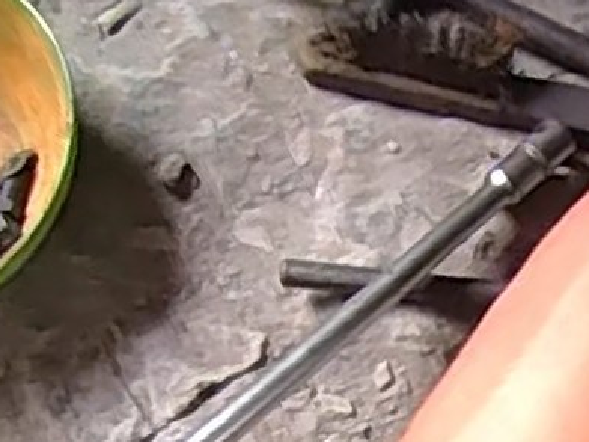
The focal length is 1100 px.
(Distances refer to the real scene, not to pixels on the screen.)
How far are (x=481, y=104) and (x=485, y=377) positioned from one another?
1.249 ft

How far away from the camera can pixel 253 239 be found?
58.3cm

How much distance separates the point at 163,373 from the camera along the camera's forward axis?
1.830 ft

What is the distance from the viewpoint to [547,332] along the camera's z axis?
21.4cm

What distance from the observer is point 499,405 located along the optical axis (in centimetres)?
21.0

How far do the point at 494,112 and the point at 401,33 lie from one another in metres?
0.066

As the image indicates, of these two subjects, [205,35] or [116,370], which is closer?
[116,370]

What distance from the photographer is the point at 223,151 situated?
23.58 inches

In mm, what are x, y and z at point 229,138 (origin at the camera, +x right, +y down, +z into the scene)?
(-34, -45, 601)

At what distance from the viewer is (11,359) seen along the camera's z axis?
57.0cm

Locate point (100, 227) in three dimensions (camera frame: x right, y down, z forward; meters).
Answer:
(-0.099, 0.003, 0.583)

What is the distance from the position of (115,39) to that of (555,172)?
0.839 feet

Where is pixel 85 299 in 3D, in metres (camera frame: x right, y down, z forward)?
(-0.105, 0.040, 0.575)

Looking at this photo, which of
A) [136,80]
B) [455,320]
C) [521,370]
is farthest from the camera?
[136,80]

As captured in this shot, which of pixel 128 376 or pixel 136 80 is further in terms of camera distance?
pixel 136 80

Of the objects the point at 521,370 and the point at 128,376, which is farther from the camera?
the point at 128,376

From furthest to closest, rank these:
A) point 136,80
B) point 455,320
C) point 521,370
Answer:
point 136,80, point 455,320, point 521,370

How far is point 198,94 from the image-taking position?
61.2 centimetres

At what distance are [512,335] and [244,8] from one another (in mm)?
436

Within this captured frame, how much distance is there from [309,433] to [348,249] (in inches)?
3.70

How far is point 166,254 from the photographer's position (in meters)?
0.583

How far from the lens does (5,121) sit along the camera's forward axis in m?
0.610

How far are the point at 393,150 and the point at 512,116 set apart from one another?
0.221 feet
